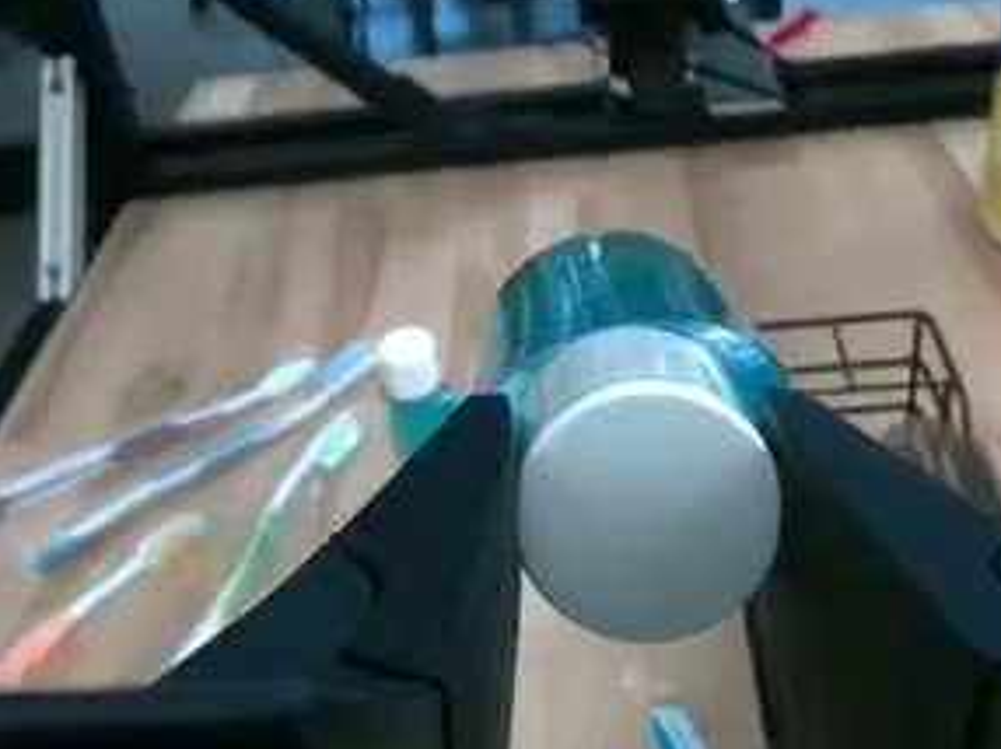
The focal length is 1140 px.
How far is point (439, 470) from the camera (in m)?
0.086
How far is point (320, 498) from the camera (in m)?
0.507
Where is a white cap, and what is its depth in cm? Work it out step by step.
Location: (649, 474)
Endpoints: (649, 379), (649, 638)
Span in pixels = 638 - 379 = 259 px
Physical span: about 2.2 cm
Distance from the camera = focal length * physical span / span in pixels = 1140 * 2.2 / 259 = 9.7 cm
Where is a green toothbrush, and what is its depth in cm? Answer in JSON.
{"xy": [323, 460], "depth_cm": 52.8}
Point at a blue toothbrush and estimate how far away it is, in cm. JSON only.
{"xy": [348, 369], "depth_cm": 57.9}
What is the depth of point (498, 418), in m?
0.098
